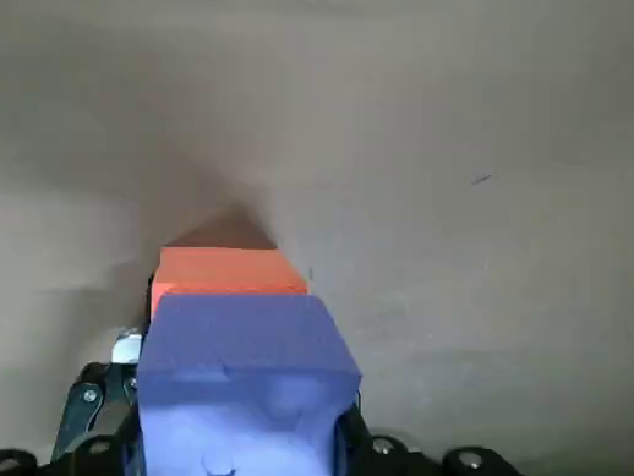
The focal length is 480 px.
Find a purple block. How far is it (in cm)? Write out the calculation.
Position in the image: (249, 376)
Endpoints: (140, 408), (346, 408)
Size in the image = 346 − 140 = 206 px
Physical size ≈ 5.3 cm
Distance from the camera = focal length × physical size / size in the image = 480 × 5.3 / 206 = 12.3 cm
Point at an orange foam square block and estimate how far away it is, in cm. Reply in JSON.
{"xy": [190, 271], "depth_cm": 19.6}
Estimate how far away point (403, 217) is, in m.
0.252
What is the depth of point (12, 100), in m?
0.211
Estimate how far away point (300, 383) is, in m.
0.124
